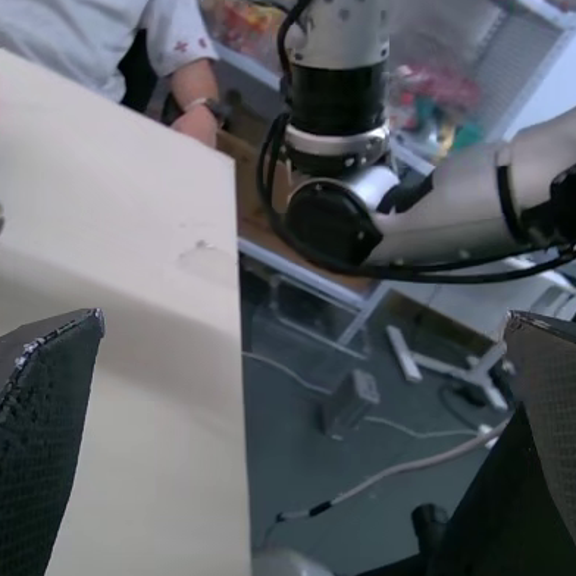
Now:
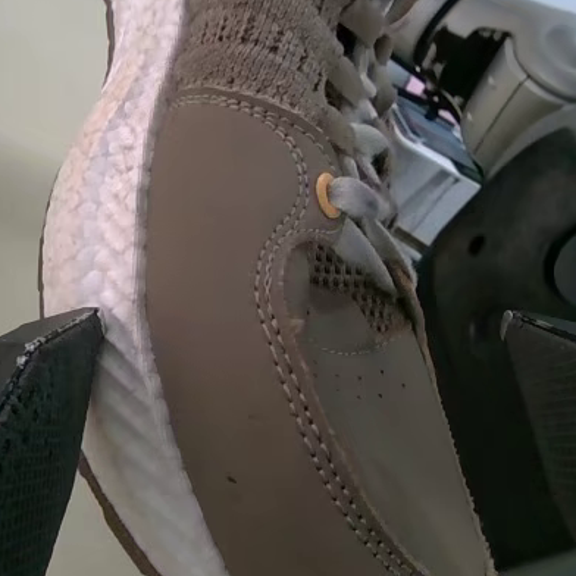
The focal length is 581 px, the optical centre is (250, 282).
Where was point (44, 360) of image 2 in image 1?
on the gripper
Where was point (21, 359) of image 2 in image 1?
on the gripper
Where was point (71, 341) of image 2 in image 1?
on the gripper
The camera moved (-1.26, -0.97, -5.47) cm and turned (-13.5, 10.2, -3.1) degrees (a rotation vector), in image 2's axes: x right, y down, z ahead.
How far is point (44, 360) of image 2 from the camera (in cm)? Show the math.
Match in image 1: it moves with the camera, so can't triangulate
Estimated depth ≈ 7.6 cm
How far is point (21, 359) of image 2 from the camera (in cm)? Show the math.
Match in image 1: it moves with the camera, so can't triangulate
Estimated depth ≈ 7.3 cm
